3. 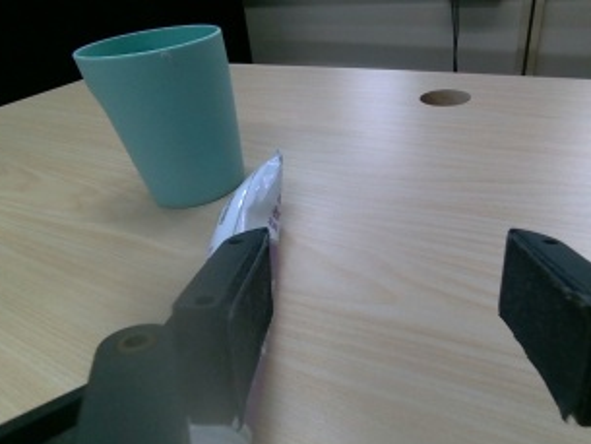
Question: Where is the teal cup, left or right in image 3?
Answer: left

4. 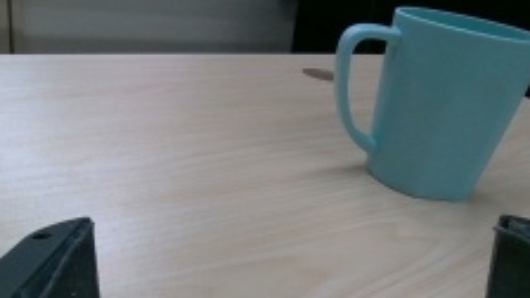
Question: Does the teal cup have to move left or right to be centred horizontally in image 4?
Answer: left

